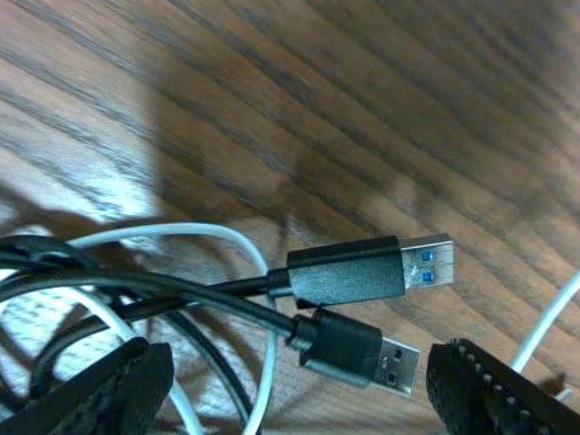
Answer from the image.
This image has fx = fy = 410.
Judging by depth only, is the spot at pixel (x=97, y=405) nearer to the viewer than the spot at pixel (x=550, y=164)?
Yep
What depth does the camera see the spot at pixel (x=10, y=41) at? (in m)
0.101 metres
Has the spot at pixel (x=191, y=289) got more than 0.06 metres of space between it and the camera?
Yep
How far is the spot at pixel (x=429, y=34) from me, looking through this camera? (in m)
0.112 metres
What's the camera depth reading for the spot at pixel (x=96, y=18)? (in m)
0.101 metres
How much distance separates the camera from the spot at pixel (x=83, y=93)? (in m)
0.106 metres
